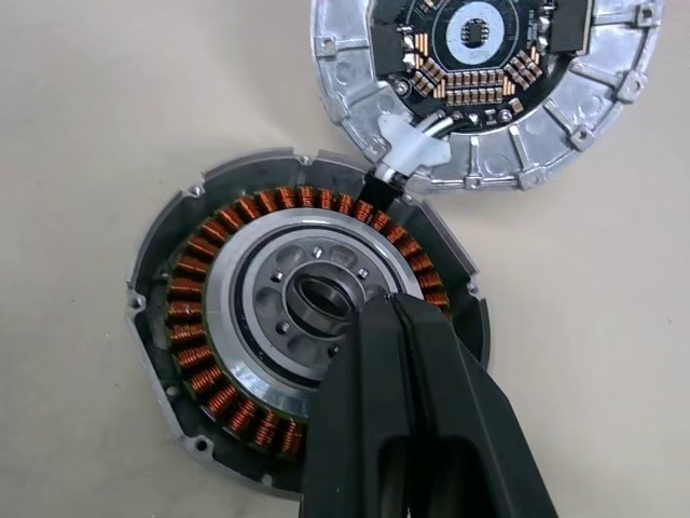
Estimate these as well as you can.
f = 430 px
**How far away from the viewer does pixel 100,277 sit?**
11.9 cm

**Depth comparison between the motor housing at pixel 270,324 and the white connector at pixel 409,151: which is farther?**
the white connector

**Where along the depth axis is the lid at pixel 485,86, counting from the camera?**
12.7 cm

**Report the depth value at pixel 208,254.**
11.1 cm

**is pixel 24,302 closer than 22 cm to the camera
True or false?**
true

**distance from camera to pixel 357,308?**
11.4 cm

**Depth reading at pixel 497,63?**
12.5 cm

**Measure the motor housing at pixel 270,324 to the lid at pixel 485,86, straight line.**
9.4 cm

